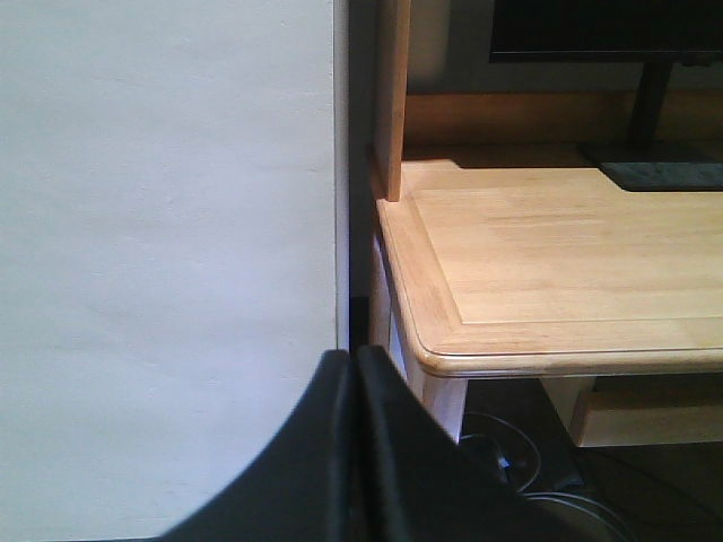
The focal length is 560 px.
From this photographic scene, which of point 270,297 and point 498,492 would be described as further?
point 270,297

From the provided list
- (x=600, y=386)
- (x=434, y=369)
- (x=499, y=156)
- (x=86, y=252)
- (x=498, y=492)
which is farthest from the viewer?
(x=499, y=156)

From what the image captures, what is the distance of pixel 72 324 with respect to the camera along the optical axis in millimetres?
764

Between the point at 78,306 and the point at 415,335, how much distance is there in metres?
0.504

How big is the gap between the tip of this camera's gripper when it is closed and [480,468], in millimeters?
50

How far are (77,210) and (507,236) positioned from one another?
0.512m

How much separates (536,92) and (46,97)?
0.676 meters

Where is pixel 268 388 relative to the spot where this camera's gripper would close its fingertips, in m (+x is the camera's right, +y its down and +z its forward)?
(-0.119, 0.180, 0.706)

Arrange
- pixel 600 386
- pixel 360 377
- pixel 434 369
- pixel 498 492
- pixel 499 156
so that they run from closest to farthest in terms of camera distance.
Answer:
1. pixel 498 492
2. pixel 360 377
3. pixel 434 369
4. pixel 600 386
5. pixel 499 156

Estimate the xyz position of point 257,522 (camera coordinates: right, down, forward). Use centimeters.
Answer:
(-1.0, 3.0, 6.1)

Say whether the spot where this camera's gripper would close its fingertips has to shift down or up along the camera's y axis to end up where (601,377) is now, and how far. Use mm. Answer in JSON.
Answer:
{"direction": "down", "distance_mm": 80}

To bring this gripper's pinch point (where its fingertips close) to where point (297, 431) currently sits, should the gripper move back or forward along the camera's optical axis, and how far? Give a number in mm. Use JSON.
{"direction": "back", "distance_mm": 36}

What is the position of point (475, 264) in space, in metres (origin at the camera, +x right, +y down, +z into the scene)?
(0.127, 0.018, 0.562)

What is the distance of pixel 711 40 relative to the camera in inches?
27.09

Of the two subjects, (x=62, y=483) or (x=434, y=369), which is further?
(x=62, y=483)

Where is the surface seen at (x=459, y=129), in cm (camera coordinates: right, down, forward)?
(17.4, -18.7, 88.5)

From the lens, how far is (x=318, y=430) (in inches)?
3.30

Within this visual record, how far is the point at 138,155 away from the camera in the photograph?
25.88 inches

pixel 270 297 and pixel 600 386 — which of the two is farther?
pixel 270 297

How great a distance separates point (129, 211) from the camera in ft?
2.265

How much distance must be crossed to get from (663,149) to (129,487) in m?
0.982

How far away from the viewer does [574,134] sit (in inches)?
35.24

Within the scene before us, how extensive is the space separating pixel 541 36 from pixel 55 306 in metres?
0.711

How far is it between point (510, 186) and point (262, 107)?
1.112 feet

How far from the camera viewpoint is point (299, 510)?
64mm

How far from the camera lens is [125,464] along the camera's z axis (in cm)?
88.3

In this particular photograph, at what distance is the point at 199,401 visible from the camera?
832mm
